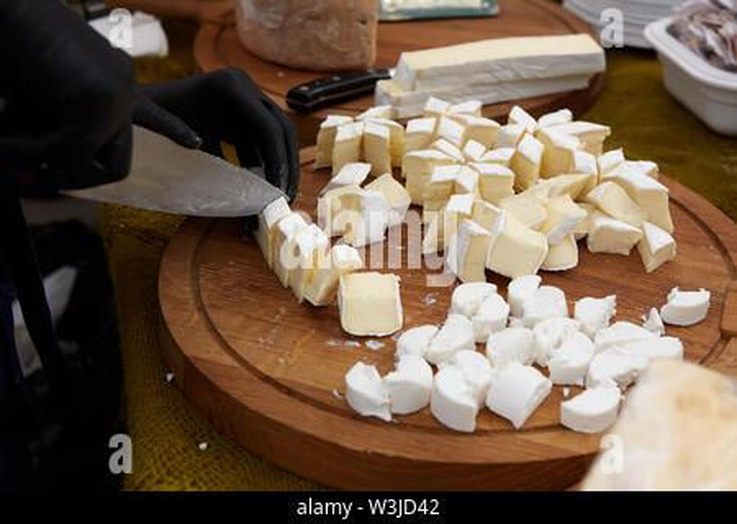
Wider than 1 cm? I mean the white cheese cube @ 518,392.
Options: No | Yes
Yes

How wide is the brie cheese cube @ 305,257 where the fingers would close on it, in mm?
20 mm.

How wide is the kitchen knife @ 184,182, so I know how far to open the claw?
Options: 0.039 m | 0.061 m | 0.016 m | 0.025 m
0.039 m

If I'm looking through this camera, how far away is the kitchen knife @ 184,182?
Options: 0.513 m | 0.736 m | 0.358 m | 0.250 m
0.736 m

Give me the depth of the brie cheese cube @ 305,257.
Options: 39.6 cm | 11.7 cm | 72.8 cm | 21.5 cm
72.8 cm

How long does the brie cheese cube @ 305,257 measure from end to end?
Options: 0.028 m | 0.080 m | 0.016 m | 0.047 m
0.047 m

